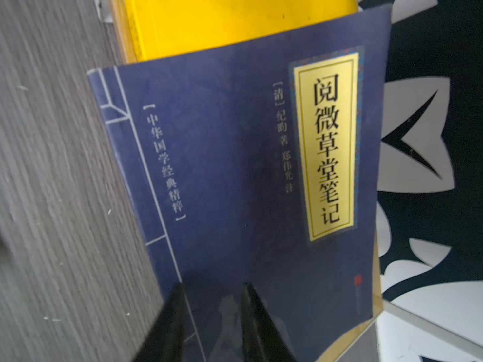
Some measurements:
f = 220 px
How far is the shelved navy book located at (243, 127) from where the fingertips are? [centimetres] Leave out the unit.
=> 6.8
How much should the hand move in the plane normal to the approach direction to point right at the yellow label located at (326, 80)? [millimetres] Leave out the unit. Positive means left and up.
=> (-54, 75)
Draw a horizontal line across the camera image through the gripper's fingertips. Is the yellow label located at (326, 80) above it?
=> yes
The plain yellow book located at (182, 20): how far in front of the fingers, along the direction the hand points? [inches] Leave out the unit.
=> 2.3
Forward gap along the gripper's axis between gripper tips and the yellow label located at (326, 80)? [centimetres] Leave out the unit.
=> 4.6
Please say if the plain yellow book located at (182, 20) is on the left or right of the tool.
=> left
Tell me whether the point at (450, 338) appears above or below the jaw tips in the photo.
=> below
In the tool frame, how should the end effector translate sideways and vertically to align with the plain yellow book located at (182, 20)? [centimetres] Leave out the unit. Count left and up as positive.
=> (1.3, 9.9)
